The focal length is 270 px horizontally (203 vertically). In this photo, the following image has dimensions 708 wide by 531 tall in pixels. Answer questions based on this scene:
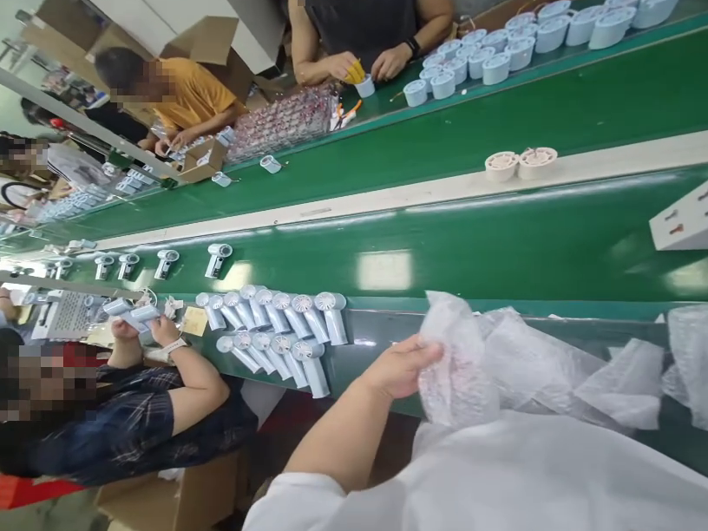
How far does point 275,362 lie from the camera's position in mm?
617

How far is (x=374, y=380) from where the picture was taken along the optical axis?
0.35 meters

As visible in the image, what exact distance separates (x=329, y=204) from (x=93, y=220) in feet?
6.89

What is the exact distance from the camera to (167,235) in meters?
1.07

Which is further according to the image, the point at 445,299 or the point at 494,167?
the point at 494,167

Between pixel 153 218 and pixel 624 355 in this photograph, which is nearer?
pixel 624 355

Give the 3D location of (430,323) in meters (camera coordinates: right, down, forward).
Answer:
(0.099, 0.101, 0.374)

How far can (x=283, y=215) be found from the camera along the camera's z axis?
0.85 meters

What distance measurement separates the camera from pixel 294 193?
1.15 metres

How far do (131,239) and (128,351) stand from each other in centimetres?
73.2

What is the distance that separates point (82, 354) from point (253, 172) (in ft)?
4.24

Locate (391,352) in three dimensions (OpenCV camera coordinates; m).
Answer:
(0.050, 0.156, 0.378)

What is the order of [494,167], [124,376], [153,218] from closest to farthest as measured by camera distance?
[494,167]
[124,376]
[153,218]

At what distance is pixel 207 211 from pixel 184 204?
0.14 meters

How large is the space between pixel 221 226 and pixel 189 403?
0.74 m

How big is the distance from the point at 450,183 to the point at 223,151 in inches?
37.93

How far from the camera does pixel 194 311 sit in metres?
0.86

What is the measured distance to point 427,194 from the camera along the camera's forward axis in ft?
2.30

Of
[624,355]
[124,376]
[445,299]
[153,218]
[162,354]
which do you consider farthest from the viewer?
[153,218]

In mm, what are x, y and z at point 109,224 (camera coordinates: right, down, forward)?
(-1738, -392, 1733)

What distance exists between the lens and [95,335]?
1.03 metres

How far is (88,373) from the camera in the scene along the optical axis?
1.864ft

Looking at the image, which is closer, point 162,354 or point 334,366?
point 334,366
